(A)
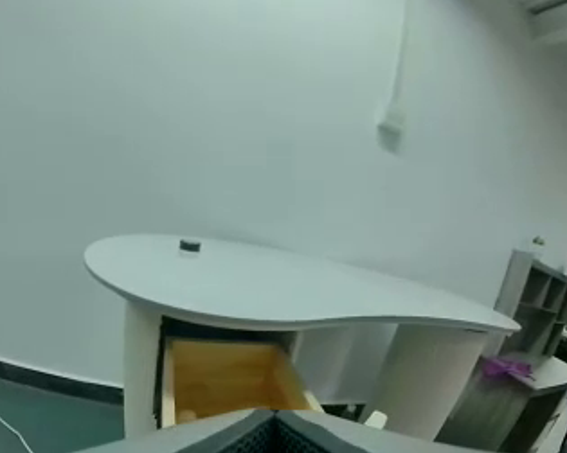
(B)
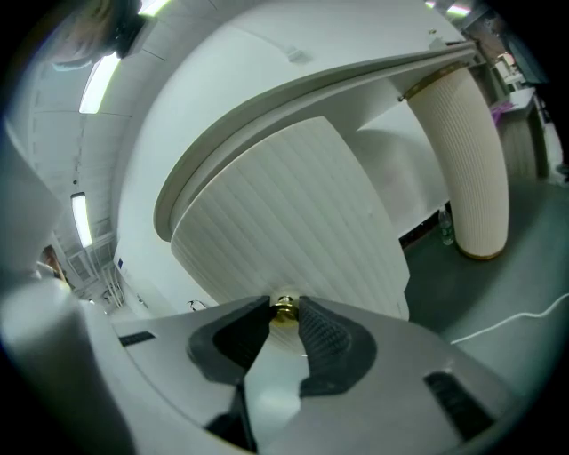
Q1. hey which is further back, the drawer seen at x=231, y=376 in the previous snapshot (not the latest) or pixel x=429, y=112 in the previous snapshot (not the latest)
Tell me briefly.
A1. That's pixel x=429, y=112 in the previous snapshot (not the latest).

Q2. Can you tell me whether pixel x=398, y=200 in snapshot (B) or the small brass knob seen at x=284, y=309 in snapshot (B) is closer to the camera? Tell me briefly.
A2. Should be the small brass knob seen at x=284, y=309 in snapshot (B).

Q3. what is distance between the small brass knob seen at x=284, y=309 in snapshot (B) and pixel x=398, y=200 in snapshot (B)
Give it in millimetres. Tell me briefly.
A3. About 818 millimeters apart.

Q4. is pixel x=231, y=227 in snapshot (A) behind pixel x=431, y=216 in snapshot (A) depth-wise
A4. No

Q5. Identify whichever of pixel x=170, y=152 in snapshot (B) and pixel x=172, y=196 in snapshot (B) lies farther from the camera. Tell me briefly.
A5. Pixel x=170, y=152 in snapshot (B) is the more distant one.

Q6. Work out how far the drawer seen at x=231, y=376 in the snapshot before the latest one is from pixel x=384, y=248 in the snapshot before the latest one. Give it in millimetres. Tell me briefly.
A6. The distance is about 809 millimeters.

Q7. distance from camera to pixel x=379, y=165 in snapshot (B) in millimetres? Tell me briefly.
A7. 563 millimeters.

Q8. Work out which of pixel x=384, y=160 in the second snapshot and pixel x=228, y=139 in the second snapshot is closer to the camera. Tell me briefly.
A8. Pixel x=228, y=139 in the second snapshot is nearer.

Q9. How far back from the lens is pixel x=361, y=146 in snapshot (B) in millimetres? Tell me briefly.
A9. The camera is 553 millimeters from pixel x=361, y=146 in snapshot (B).

